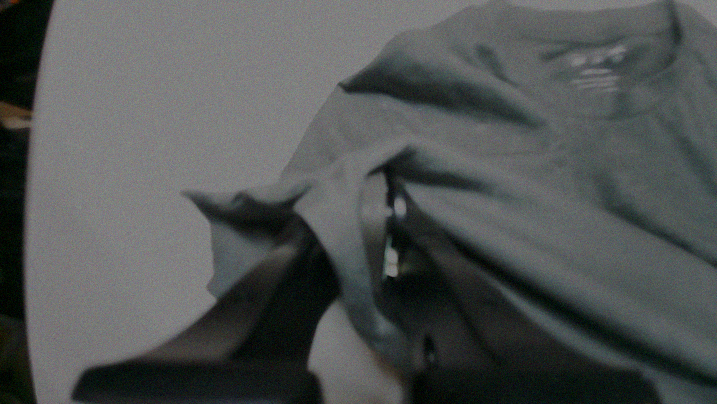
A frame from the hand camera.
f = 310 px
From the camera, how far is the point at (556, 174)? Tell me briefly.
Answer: Estimated at 0.197 meters.
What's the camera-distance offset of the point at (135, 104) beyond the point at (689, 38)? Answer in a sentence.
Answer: Depth difference is 0.072 meters.
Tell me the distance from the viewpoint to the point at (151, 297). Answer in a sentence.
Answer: I'd say 0.250 meters.
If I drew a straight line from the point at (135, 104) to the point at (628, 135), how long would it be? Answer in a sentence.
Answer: I get 0.388 meters.
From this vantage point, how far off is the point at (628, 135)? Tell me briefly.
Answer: 0.199 meters from the camera.
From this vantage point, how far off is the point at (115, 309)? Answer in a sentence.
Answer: The camera is 0.253 meters from the point at (115, 309).
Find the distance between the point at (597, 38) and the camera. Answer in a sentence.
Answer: It's roughly 0.208 meters from the lens.
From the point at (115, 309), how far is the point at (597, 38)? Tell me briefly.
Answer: About 0.424 meters apart.
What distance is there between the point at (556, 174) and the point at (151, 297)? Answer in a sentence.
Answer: It's about 0.320 meters.
